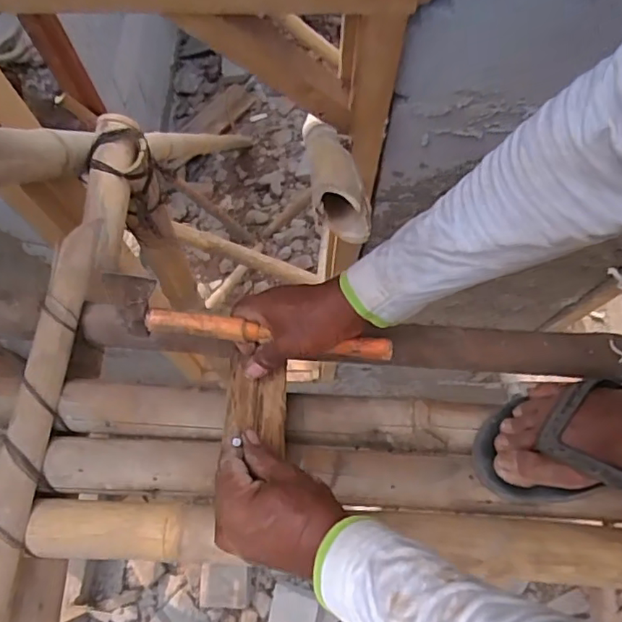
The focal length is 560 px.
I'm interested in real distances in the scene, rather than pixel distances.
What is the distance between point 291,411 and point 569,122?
14.54 inches

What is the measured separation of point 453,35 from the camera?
1.635 ft

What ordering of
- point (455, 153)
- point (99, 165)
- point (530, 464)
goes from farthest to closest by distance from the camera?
point (99, 165) > point (455, 153) > point (530, 464)

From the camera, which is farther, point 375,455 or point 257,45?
point 375,455

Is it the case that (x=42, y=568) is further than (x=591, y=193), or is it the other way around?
(x=42, y=568)

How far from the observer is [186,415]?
0.578 meters

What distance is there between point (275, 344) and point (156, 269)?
0.694 metres

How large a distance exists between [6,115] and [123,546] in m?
0.541

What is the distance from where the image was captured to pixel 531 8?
473 millimetres

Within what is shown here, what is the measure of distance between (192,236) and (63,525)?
3.165ft

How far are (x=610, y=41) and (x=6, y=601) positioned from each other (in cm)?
73.7

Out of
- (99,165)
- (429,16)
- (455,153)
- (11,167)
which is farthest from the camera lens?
(99,165)

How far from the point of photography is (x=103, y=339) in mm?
614

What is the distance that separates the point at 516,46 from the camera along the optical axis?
51.2 cm

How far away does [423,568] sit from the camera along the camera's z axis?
340 millimetres

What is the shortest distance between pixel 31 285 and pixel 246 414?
0.792 metres

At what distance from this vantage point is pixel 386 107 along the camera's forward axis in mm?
582

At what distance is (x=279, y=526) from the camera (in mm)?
395

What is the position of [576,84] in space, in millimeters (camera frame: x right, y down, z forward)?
(165, -141, 351)

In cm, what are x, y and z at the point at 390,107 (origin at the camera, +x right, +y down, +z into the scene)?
(8.2, -21.0, 58.1)

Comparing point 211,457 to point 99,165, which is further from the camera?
point 99,165

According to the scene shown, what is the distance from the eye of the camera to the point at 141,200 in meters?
0.797

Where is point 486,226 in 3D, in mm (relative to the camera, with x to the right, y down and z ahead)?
(122, -59, 393)
